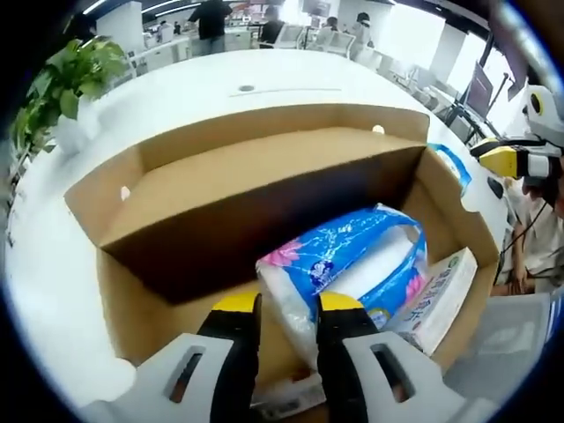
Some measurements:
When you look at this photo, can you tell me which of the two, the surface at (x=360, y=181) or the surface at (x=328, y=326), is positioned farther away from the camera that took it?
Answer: surface at (x=360, y=181)
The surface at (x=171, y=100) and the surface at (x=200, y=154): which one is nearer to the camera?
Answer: surface at (x=200, y=154)
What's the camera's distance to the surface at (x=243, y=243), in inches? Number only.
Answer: 4.9
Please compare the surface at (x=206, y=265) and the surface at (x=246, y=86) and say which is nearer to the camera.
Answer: surface at (x=206, y=265)
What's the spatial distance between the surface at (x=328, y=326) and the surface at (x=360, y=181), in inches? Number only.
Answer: 4.3
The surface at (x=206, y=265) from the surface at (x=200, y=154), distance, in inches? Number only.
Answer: 5.4
